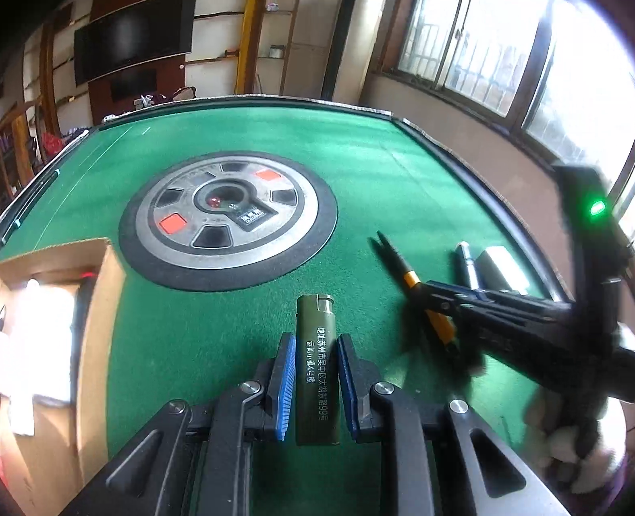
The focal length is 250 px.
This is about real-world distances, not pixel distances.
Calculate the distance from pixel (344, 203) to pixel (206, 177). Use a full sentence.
In the real scene, pixel (344, 203) and pixel (206, 177) are separated by 16.3 cm, point to point.
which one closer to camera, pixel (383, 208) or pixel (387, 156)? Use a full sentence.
In this photo, of pixel (383, 208) and pixel (387, 156), the one closer to the camera is pixel (383, 208).
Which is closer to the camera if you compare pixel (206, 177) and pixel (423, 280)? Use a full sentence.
Of pixel (423, 280) and pixel (206, 177), the one nearer the lens is pixel (423, 280).
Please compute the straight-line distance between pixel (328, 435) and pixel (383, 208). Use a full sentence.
The distance from pixel (328, 435) to pixel (383, 208) is 24.1 cm.
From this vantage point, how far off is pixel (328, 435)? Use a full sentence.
The distance from the camera to pixel (328, 435) is 8.9 cm.
